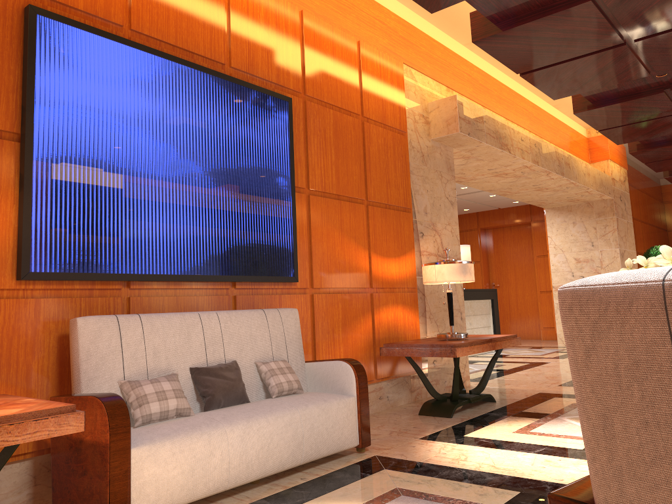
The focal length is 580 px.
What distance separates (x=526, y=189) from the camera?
9.65 meters

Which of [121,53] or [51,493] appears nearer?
[51,493]

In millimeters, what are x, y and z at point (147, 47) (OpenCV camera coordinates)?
(-1165, -1123, 3604)

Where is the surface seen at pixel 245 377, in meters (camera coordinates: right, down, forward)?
(-0.55, 0.90, 3.54)

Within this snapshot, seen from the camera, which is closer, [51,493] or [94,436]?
[94,436]

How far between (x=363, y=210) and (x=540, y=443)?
2418 millimetres

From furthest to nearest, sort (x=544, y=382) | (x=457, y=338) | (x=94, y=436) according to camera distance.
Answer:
(x=544, y=382)
(x=457, y=338)
(x=94, y=436)

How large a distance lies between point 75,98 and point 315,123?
210cm

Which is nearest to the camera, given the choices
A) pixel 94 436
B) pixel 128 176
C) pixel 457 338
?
pixel 94 436

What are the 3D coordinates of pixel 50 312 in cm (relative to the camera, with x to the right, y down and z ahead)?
(-148, 43, 302)

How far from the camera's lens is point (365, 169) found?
5.38 m

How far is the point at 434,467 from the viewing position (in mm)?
3309

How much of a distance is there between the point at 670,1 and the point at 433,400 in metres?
3.84

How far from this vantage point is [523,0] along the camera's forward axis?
15.8ft

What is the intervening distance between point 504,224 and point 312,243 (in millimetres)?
9943

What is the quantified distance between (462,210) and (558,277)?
2.50m

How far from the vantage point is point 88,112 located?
128 inches

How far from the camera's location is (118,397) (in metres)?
2.55

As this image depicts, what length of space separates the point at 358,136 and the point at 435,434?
2.65 metres

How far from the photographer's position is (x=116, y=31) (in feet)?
11.5

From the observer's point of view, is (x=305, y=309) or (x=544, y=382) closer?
(x=305, y=309)

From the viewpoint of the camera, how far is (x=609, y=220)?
10993 millimetres

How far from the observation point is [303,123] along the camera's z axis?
4790 mm
